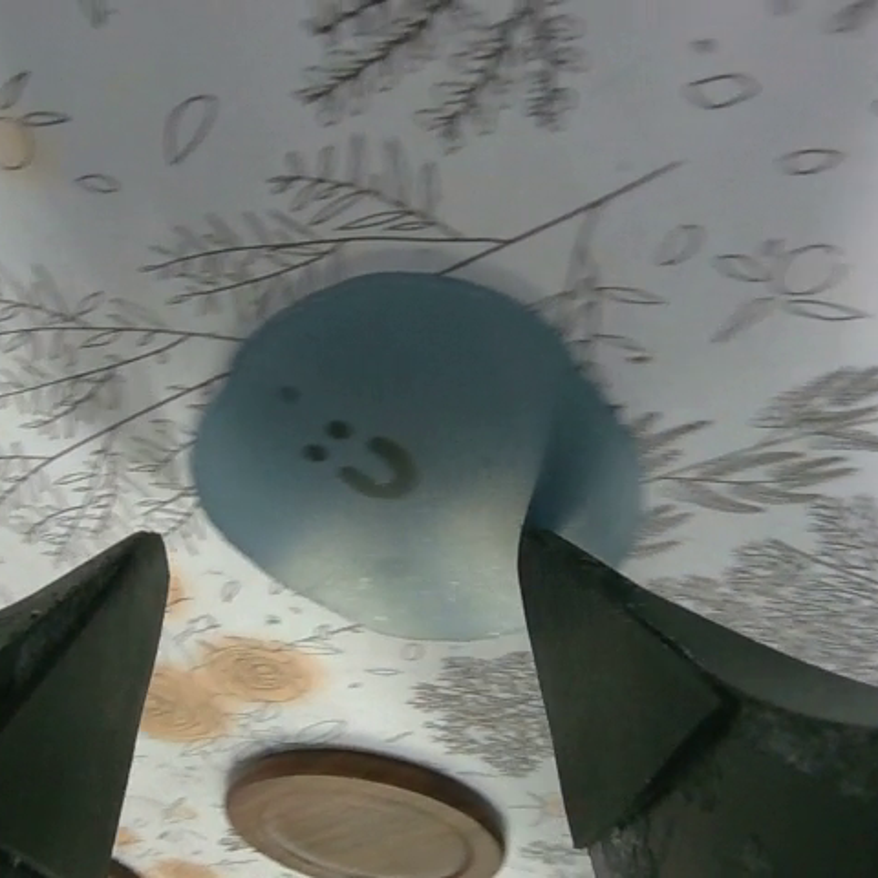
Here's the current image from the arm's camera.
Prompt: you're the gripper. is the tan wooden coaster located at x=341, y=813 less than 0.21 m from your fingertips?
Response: yes

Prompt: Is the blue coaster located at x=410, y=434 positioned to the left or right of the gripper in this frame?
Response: Right, I think.

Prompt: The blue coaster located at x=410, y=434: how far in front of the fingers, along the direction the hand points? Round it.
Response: Roughly 0.01 m ahead of the tips.

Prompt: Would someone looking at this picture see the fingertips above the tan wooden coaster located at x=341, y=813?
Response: Yes.

